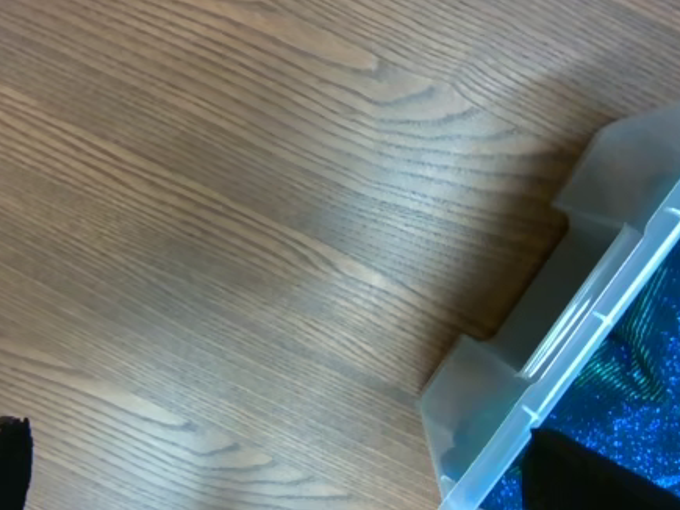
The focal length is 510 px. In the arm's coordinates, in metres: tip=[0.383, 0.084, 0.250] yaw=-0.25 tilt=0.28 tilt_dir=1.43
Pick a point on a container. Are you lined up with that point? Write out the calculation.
Container: at (658, 158)
Spot straight below the gripper: (286, 252)
Offset right in the image ≈ 0.180 m
Offset up in the image ≈ 0.060 m
Image right, in the arm's axes = (cos(yaw), sin(yaw)) = (cos(-0.25), sin(-0.25)) = (0.969, -0.247)
Image up, in the arm's axes = (-sin(yaw), cos(yaw)) = (0.247, 0.969)
Move = offset right · image right + offset up · image up = 0.180 · (0.969, -0.247) + 0.060 · (0.247, 0.969) = (0.189, 0.014) m
Target = tip + move = (0.383, 0.084) + (0.189, 0.014) = (0.572, 0.098) m
Distance to move = √(0.189² + 0.014²) = 0.190 m
Lined up (within 0.02 m)? 0.190 ≥ 0.02, so no
